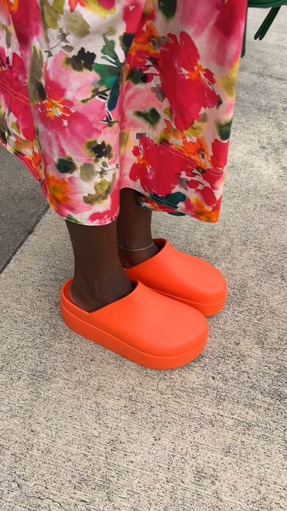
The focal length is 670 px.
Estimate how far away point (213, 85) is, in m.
0.91
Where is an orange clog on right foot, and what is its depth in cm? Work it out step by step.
Pixel: (142, 327)
Endpoints: (62, 311), (206, 340)
Size in pixels = √((206 − 62)² + (340 − 311)²) = 147 px
Actual size ≈ 24.9 cm
Depth = focal length × actual size / size in pixels = 670 × 24.9 / 147 = 113.5 cm
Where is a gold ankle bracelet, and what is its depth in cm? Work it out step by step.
Pixel: (135, 249)
Endpoints: (120, 248), (154, 244)
Size in pixels = √((154 − 120)² + (248 − 244)²) = 34 px
Actual size ≈ 6.0 cm
Depth = focal length × actual size / size in pixels = 670 × 6.0 / 34 = 118.2 cm
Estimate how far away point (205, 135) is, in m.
0.96
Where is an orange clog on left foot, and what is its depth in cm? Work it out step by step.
Pixel: (182, 279)
Endpoints: (144, 261), (226, 298)
Size in pixels = √((226 − 144)² + (298 − 261)²) = 90 px
Actual size ≈ 16.1 cm
Depth = focal length × actual size / size in pixels = 670 × 16.1 / 90 = 119.9 cm
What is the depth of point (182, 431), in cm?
106.7
